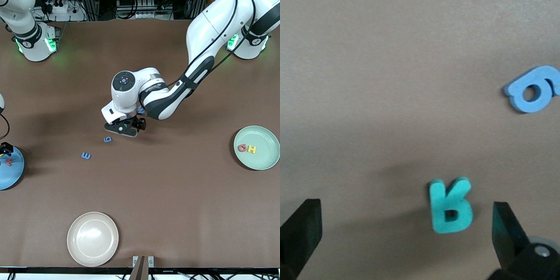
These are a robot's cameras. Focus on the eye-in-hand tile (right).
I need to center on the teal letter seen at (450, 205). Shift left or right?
Right.

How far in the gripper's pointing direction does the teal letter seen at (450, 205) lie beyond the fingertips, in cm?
Around 1.6 cm.

